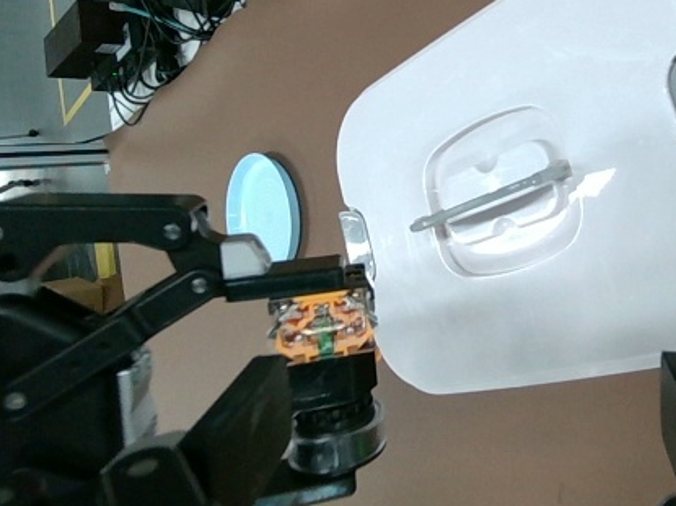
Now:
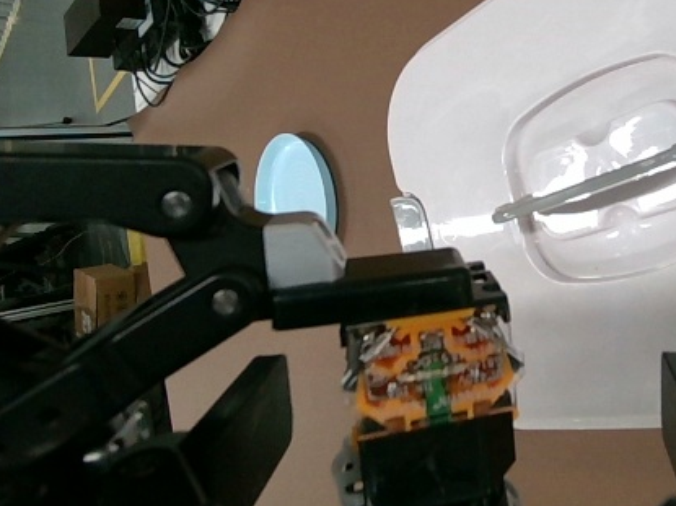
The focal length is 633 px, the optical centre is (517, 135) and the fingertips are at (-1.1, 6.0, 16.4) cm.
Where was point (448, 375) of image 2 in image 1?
[331, 330]
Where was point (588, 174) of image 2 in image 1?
[479, 194]
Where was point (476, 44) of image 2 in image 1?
[403, 92]
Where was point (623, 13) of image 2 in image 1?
[507, 74]
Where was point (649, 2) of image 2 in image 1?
[524, 67]
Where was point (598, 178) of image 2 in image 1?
[483, 197]
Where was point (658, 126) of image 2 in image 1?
[530, 159]
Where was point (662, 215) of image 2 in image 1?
[532, 225]
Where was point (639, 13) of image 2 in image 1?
[518, 75]
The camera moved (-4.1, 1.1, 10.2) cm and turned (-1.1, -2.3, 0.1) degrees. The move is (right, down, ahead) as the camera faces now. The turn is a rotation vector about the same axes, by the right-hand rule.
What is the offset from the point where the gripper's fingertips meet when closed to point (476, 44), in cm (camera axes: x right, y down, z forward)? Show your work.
Same point in image 1: (403, 92)
Lens distortion: small
Without the rotation = (403, 92) rotated by (1.1, 2.3, -0.1) degrees = (429, 80)
Shift in x = 429 - 476 = -47 px
Pixels from centre = 429 - 517 = -88 px
Depth = (focal length · move right - pixels from centre · move ahead) / shift = (633 · (-4.1) - (-88) · 10.2) / (-47) = (-2595.3 - (-897.6)) / (-47) = -1697.7 / (-47) = 36.1 cm
Right of the camera = (x - centre x) · depth / focal length = (476 - 517) · 36.1 / 633 = -2.3 cm
Down from the camera = (y - centre y) · depth / focal length = (44 - 135) · 36.1 / 633 = -5.2 cm
Offset = (right, down, depth) - fingertips = (-2.3, -5.2, 36.1) - (-1.1, 6.0, 16.4) = (-1.2, -11.2, 19.7) cm
Is that point where the fingertips would close? no
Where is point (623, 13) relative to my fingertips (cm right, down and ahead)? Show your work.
Same point in image 1: (507, 74)
Lens distortion: small
Without the rotation = (507, 74) rotated by (1.1, 2.3, -0.1) degrees = (532, 62)
Shift in x = 532 - 623 = -91 px
Pixels from centre = 532 - 517 = 15 px
Depth = (focal length · move right - pixels from centre · move ahead) / shift = (633 · (-4.1) - 15 · 10.2) / (-91) = (-2595.3 - 153) / (-91) = -2748.3 / (-91) = 30.2 cm
Right of the camera = (x - centre x) · depth / focal length = (623 - 517) · 30.2 / 633 = 5.1 cm
Down from the camera = (y - centre y) · depth / focal length = (13 - 135) · 30.2 / 633 = -5.8 cm
Offset = (right, down, depth) - fingertips = (5.1, -5.8, 30.2) - (-1.1, 6.0, 16.4) = (6.2, -11.8, 13.8) cm
Is that point where the fingertips would close? no
